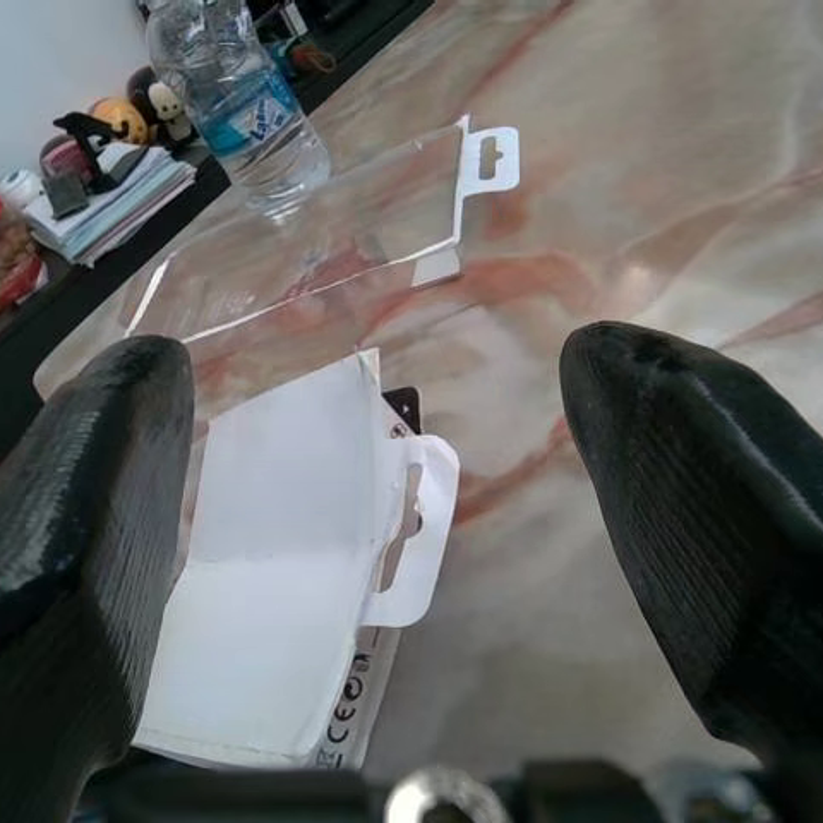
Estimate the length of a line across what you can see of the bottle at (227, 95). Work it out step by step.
Physical size ≈ 4.9 cm
Edges: (189, 117), (276, 68)
Size in the image = √((276 - 189)² + (117 - 68)²) = 100 px
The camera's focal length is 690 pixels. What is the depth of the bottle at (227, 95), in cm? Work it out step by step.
Distance = focal length · physical size / size in the image = 690 · 4.9 / 100 = 33.8 cm
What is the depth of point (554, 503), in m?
0.166
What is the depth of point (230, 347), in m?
0.308
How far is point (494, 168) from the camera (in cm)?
25.9
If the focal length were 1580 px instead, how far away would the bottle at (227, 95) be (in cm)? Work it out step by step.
Distance = focal length · physical size / size in the image = 1580 · 4.9 / 100 = 77.4 cm
